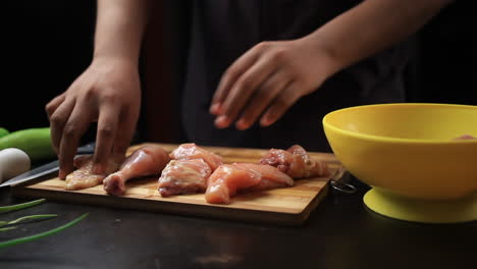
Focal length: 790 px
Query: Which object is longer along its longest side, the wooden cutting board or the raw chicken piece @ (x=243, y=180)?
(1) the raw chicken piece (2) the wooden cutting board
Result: 2
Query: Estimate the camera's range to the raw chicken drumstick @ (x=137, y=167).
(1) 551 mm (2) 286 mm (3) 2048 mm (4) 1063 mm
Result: 4
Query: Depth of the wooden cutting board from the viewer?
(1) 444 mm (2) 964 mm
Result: 2
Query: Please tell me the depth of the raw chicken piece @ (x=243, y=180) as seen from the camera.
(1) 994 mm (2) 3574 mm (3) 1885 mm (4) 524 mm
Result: 1
